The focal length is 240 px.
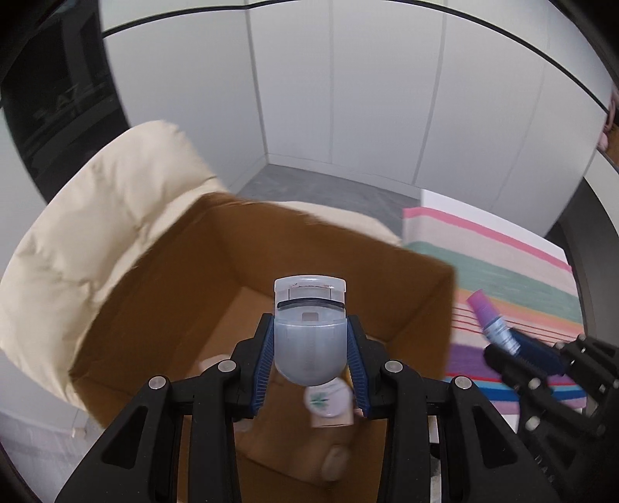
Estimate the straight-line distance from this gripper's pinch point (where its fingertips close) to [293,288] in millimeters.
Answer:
26

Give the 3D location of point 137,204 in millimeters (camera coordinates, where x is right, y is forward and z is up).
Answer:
(-293, 324, 100)

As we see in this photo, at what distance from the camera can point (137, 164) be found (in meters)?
0.30

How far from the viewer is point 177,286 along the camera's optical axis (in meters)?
0.28

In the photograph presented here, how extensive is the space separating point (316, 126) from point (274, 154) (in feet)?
1.21

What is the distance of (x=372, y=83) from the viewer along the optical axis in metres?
0.80

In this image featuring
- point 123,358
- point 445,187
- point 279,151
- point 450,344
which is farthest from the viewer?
point 279,151

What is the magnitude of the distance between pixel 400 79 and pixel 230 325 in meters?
1.08

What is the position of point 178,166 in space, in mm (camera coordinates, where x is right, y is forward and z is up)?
(-227, 351, 168)

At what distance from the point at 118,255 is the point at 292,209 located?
320 millimetres

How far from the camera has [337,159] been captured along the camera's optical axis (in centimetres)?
121.4

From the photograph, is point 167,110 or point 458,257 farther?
point 167,110

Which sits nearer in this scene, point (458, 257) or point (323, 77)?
point (458, 257)

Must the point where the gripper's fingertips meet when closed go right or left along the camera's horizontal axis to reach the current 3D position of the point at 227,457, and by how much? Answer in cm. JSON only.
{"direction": "left", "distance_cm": 2.0}

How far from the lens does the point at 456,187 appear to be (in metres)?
1.00

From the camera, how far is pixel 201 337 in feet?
1.16

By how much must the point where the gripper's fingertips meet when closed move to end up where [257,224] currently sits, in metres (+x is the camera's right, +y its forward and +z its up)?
(-0.057, 0.136, 0.078)

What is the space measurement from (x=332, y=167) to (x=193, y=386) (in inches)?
53.05

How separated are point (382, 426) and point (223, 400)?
236 millimetres

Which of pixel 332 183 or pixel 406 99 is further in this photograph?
pixel 332 183

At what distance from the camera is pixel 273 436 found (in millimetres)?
275

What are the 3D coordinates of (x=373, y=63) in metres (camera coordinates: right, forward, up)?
(0.282, 0.717, 0.841)

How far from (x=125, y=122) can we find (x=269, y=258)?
732mm

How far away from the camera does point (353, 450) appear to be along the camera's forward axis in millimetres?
247

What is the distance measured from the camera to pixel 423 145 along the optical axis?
36.57 inches

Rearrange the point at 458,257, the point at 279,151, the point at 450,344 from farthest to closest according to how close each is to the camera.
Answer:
the point at 279,151, the point at 458,257, the point at 450,344

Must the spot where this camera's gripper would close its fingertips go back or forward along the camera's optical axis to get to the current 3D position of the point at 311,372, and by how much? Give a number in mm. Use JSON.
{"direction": "back", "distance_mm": 25}
